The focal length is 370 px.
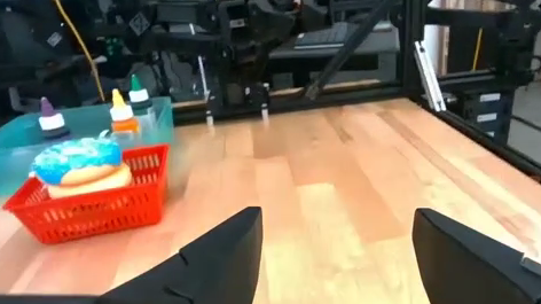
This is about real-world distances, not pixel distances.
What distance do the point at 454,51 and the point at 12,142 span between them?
351.2cm

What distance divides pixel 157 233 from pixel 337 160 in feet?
0.847

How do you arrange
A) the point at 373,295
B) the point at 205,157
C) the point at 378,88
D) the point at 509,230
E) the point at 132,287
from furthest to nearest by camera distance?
the point at 378,88 → the point at 205,157 → the point at 509,230 → the point at 373,295 → the point at 132,287

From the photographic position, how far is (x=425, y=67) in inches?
27.34

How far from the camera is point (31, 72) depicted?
6.158 feet

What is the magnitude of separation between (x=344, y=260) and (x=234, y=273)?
278mm

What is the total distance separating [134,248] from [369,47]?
781 millimetres

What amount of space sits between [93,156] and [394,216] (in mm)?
322

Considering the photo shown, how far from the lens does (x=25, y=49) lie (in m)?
2.855

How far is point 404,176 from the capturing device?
46.3cm

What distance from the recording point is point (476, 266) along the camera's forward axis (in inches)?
2.72

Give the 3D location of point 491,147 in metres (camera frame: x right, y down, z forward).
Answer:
(0.320, -0.007, 0.511)

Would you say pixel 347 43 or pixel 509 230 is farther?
pixel 347 43

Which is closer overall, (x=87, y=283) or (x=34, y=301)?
(x=34, y=301)

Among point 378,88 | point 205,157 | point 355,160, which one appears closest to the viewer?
point 355,160

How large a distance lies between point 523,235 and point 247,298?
13.78 inches

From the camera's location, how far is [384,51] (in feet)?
3.097

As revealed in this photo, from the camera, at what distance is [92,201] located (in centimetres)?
39.9

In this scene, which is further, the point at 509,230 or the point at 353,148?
the point at 353,148

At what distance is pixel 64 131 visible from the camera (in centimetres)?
53.6

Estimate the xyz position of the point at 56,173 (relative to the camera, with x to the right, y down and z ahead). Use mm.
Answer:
(-212, 22, 387)

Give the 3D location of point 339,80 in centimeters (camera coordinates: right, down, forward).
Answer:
(18.9, -19.2, 99.6)

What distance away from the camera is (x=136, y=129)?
53.8 cm
